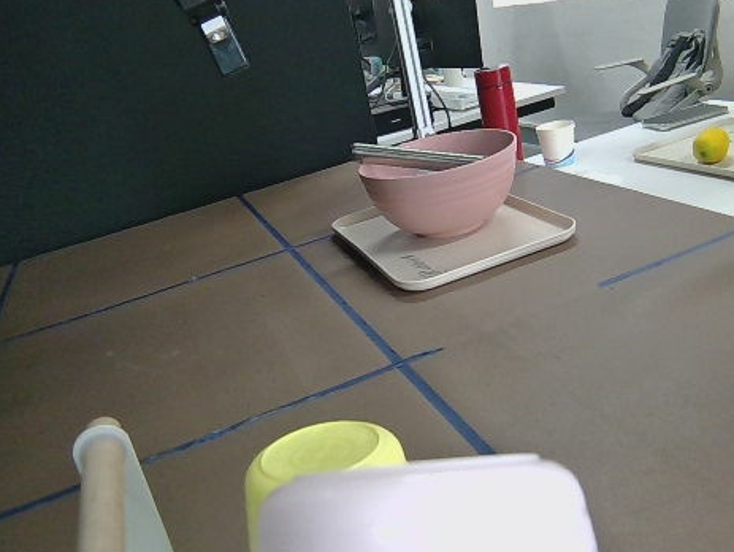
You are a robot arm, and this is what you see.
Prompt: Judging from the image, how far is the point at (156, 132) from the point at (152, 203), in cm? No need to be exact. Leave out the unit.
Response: 13

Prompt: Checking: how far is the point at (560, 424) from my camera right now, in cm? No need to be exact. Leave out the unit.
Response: 51

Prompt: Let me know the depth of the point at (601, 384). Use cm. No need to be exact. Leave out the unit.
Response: 54

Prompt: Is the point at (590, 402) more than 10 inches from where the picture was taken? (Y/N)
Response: Y

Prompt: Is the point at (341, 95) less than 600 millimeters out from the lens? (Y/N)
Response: N

